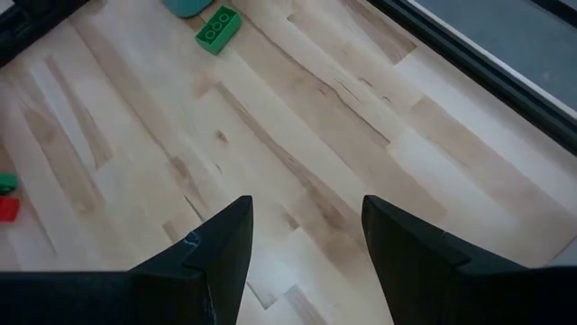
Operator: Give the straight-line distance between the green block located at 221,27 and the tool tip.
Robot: 0.375 metres
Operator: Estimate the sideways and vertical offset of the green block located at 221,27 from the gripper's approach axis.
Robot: left by 0.103 metres and up by 0.086 metres
